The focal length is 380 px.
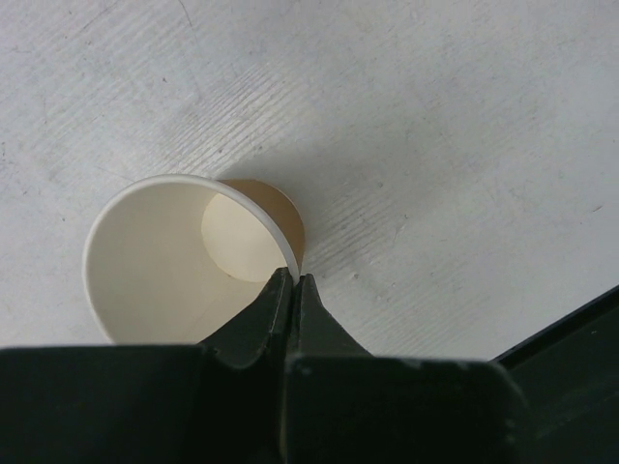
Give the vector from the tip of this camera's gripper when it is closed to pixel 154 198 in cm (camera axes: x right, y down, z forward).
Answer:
(-6.2, -3.4, 1.7)

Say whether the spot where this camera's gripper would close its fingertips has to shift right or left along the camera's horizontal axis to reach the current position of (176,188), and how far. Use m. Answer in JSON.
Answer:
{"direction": "left", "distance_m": 0.056}

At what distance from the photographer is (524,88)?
0.714 ft

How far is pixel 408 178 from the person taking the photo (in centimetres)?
22.9

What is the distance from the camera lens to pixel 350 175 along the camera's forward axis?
8.98 inches

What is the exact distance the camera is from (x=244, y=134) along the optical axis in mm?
221

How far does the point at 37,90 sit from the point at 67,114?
0.065ft

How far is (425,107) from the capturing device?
0.219m

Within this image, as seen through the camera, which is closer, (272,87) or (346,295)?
(272,87)

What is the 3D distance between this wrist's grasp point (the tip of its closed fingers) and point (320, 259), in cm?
9.2

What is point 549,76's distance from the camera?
21.7 cm

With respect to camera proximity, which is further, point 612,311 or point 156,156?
point 612,311

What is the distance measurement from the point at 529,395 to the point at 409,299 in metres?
0.117

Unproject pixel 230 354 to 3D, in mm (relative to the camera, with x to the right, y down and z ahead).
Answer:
(-14, 22, 72)

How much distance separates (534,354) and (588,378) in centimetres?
4.6

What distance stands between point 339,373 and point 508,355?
27.4cm

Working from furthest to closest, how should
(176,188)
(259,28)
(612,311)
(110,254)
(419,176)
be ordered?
(612,311)
(419,176)
(259,28)
(176,188)
(110,254)

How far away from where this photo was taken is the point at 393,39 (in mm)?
210

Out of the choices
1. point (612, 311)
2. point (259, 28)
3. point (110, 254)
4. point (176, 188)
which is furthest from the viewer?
point (612, 311)

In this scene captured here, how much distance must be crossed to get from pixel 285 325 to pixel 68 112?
0.667 feet

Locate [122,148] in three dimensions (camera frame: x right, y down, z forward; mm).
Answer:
(-109, -52, 222)

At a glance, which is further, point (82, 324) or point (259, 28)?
point (82, 324)

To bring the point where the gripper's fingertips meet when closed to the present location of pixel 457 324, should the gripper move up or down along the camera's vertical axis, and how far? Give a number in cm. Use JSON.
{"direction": "down", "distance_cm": 4.2}

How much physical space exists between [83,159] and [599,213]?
1.043 ft

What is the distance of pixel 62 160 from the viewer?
0.223 metres

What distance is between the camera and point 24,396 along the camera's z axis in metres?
0.031

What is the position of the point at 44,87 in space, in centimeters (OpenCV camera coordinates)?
(-14.9, -8.4, 21.3)
